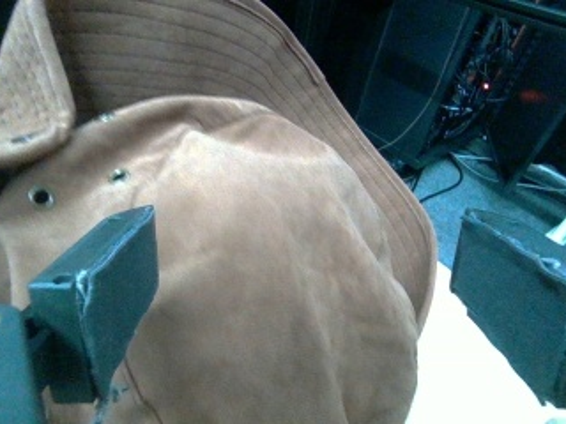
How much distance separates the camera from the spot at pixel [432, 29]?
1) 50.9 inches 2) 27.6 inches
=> 1
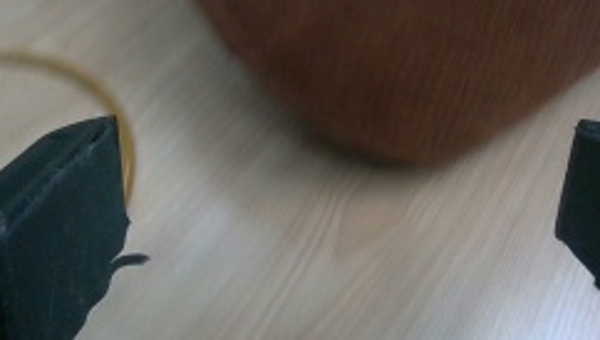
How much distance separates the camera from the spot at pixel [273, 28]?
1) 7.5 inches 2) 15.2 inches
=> 1
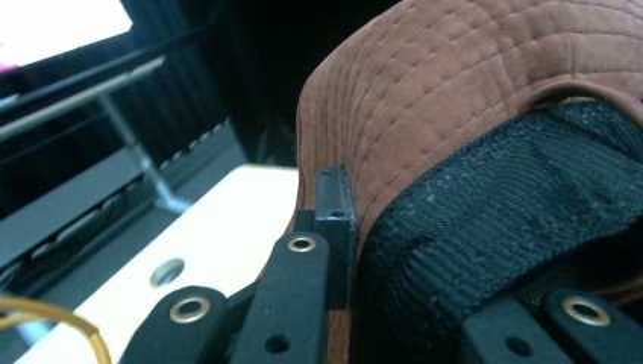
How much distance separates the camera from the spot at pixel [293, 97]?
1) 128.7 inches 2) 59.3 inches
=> 2
